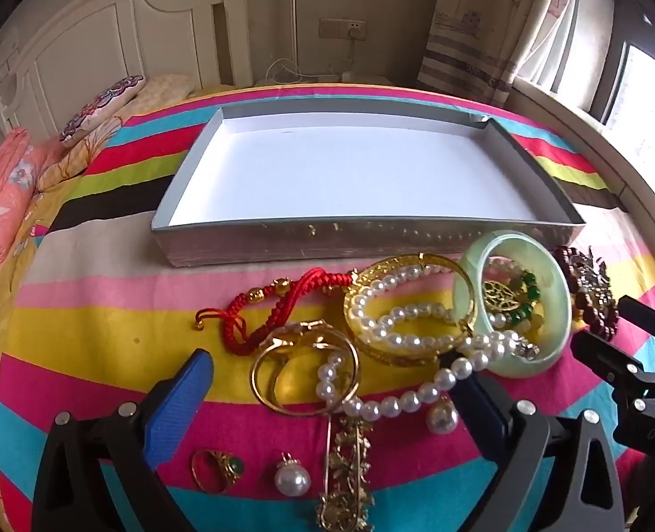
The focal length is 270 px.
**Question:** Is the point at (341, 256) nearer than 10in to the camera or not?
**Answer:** yep

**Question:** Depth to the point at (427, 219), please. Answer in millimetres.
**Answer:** From the viewpoint of this photo, the point at (427, 219) is 122mm away.

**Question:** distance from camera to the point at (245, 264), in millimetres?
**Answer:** The point at (245, 264) is at a depth of 142mm.

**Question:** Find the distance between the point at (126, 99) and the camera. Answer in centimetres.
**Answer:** Seen from the camera, the point at (126, 99) lies at a depth of 57.3cm.

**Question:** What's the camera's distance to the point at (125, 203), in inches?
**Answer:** The z-distance from the camera to the point at (125, 203) is 7.1in.

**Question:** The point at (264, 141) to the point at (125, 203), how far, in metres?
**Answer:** A string stretched from the point at (264, 141) to the point at (125, 203) would measure 0.132m.

